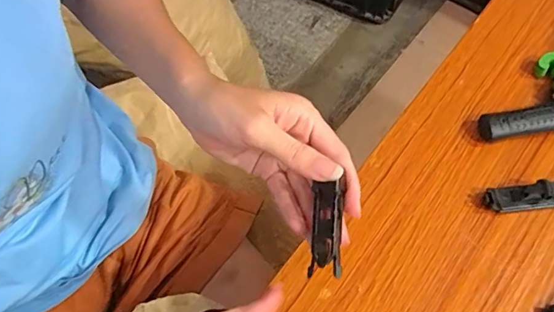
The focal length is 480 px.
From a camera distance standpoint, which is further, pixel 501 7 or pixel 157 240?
pixel 157 240

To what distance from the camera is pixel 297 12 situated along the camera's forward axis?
1.355 m

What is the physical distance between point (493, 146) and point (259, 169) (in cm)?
18.1

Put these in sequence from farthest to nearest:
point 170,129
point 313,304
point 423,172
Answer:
point 170,129 → point 423,172 → point 313,304

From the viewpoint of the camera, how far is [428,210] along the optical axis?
0.336 metres

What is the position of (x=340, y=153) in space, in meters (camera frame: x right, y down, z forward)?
(0.040, -0.001, 0.294)

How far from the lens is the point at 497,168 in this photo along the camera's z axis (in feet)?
1.141

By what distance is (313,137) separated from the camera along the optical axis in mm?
295

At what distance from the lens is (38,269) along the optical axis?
417 millimetres

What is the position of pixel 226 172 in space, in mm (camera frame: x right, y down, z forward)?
(-70, 24, 680)

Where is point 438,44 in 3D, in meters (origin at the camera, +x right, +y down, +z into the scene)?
(0.413, -0.281, 1.205)

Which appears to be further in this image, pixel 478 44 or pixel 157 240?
pixel 157 240

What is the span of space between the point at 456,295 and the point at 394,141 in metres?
0.124

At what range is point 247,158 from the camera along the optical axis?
32.4 cm

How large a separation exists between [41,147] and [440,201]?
0.279 m

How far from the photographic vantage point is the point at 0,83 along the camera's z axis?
10.62 inches

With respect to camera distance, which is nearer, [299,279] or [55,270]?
[299,279]

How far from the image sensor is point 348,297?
0.308 meters

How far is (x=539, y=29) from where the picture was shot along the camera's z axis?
409 millimetres

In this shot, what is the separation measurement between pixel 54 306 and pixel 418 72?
0.999m

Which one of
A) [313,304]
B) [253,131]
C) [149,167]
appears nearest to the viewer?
[253,131]

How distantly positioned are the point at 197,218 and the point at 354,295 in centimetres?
26.2

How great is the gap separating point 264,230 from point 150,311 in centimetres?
28.3
